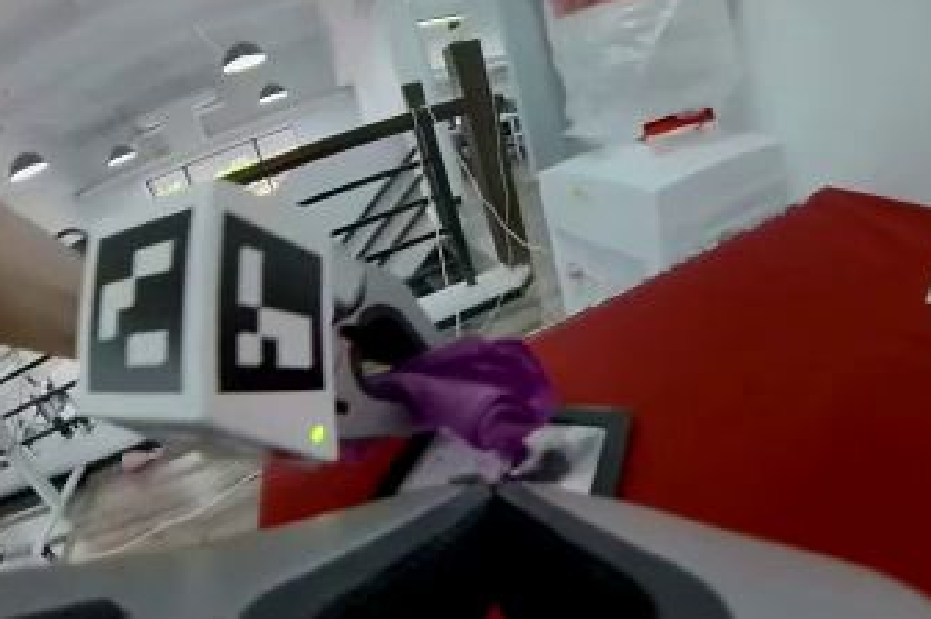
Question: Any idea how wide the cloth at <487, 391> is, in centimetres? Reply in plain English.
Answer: Probably around 5.2 centimetres.

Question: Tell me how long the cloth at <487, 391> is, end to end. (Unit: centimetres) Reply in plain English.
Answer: I make the cloth at <487, 391> about 8.4 centimetres.

